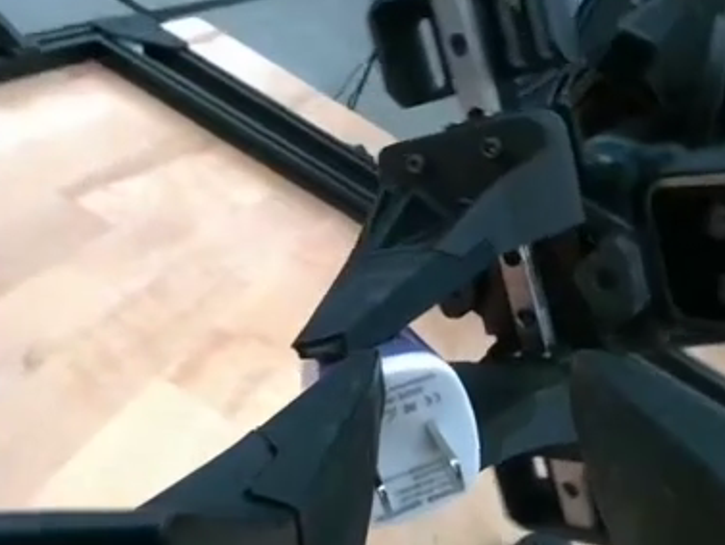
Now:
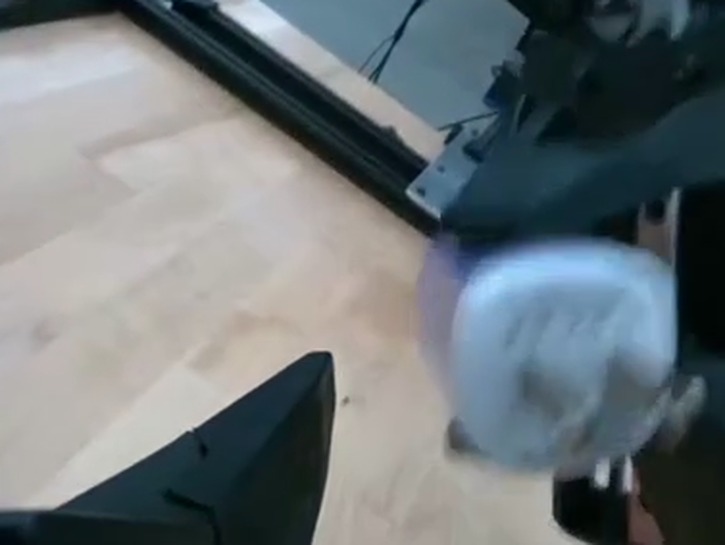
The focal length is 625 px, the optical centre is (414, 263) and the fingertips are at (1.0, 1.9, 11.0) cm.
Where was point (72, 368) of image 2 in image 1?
[59, 389]
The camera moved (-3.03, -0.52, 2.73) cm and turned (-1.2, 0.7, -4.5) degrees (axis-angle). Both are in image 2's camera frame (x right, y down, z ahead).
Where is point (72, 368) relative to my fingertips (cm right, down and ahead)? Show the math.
In image 1: (59, 389)
Lens distortion: small
With the camera's turn undone = (59, 389) rotated by (1.2, -0.7, 4.5) degrees = (42, 348)
Disparity in x = 42 - 72 = -30 px
Pixels from centre = 42 - 414 = -372 px
Depth = (focal length * move right - pixels from centre * move ahead) / disparity = (625 * (-3.03) - (-372) * 2.73) / (-30) = (-1893.75 - (-1015.56)) / (-30) = -878.19 / (-30) = 29.3 cm
Right of the camera: about -16.3 cm
Down from the camera: about 5.0 cm
Offset = (right, down, depth) - fingertips = (-16.3, 5.0, 29.3) - (1.0, 1.9, 11.0) = (-17.3, 3.1, 18.3) cm
Between the fingers? no
